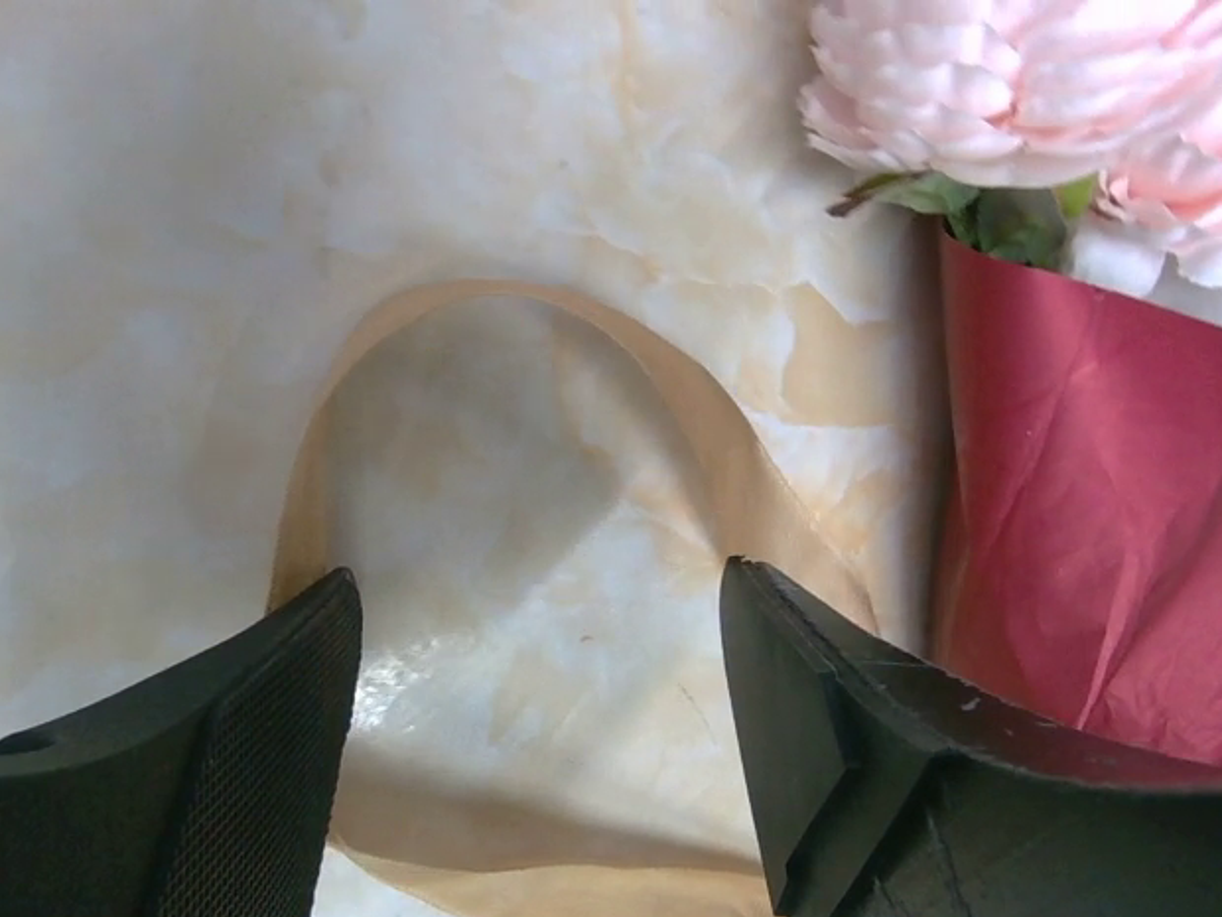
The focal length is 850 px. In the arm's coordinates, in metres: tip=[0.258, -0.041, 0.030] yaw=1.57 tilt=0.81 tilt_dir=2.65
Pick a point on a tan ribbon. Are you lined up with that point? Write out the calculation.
Tan ribbon: at (678, 902)
Where the gripper would land if it went straight down: (509, 559)
Gap right in the image ~ 0.043 m
Gap up in the image ~ -0.090 m
Image right, in the arm's axes = (cos(yaw), sin(yaw)) = (cos(1.57), sin(1.57)) = (0.001, 1.000)
Image up, in the arm's axes = (-sin(yaw), cos(yaw)) = (-1.000, 0.001)
Move = gap right * image right + gap up * image up = 0.043 * (0.001, 1.000) + (-0.090) * (-1.000, 0.001) = (0.090, 0.043) m
Target = tip + move = (0.258, -0.041) + (0.090, 0.043) = (0.348, 0.002) m
Distance to move = sqrt(0.090**2 + 0.043**2) = 0.100 m
Lined up (within 0.02 m)? 0.100 >= 0.02, so no
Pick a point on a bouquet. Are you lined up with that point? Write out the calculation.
Bouquet: at (1124, 139)
Where the gripper would land if it went straight down: (509, 559)
Gap right in the image ~ 0.081 m
Gap up in the image ~ 0.075 m
Image right, in the arm's axes = (cos(yaw), sin(yaw)) = (cos(1.57), sin(1.57)) = (0.001, 1.000)
Image up, in the arm's axes = (-sin(yaw), cos(yaw)) = (-1.000, 0.001)
Move = gap right * image right + gap up * image up = 0.081 * (0.001, 1.000) + 0.075 * (-1.000, 0.001) = (-0.075, 0.081) m
Target = tip + move = (0.258, -0.041) + (-0.075, 0.081) = (0.183, 0.040) m
Distance to move = sqrt((-0.075)**2 + 0.081**2) = 0.110 m
Lined up (within 0.02 m)? 0.110 >= 0.02, so no
